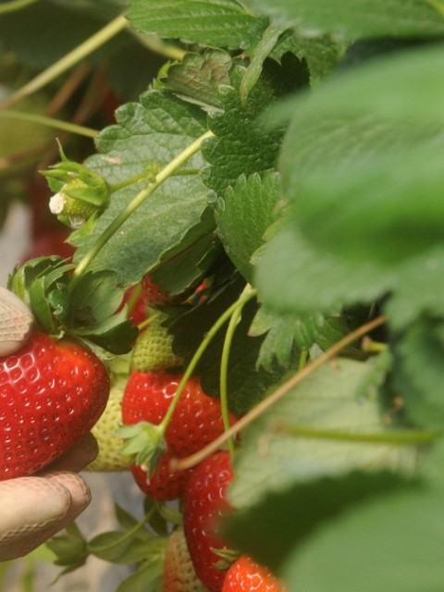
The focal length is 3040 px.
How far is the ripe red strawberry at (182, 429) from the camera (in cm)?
96.9
